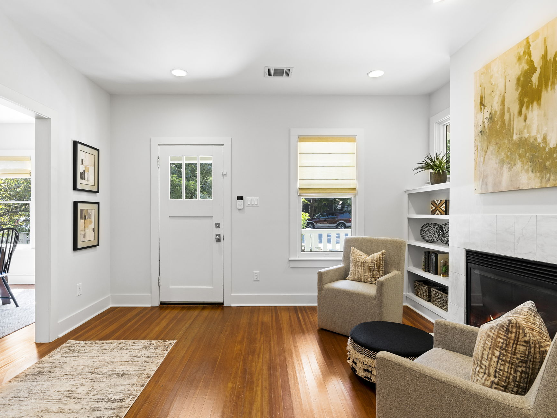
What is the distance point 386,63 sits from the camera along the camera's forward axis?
10.5ft

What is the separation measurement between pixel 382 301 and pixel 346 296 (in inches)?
12.9

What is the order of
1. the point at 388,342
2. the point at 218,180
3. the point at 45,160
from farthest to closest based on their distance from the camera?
the point at 218,180, the point at 45,160, the point at 388,342

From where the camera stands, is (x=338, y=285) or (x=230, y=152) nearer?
(x=338, y=285)

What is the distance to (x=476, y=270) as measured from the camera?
8.47 ft

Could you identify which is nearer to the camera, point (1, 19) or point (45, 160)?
point (1, 19)

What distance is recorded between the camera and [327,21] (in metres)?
2.48

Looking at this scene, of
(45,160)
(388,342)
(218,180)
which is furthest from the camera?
(218,180)

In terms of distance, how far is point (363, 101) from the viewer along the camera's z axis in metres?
4.04

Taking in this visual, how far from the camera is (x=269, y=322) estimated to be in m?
3.37

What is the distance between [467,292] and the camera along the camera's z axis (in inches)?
105

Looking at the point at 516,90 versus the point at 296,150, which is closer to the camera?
the point at 516,90

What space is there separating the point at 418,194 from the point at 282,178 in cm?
170

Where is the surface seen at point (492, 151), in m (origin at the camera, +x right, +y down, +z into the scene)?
(1.57, -0.42, 2.38)

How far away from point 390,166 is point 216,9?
8.85 ft

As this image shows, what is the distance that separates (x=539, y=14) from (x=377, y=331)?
227cm

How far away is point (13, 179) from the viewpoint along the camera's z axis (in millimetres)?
5212

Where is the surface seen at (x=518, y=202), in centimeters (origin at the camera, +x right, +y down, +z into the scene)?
(161, -4, 217)

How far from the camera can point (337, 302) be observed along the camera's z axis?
9.85 feet

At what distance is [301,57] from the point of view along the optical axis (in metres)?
3.04

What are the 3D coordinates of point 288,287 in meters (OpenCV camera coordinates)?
(0.12, 0.99, 4.02)

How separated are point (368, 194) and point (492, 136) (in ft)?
5.74

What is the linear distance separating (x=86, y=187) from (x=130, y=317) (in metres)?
1.50
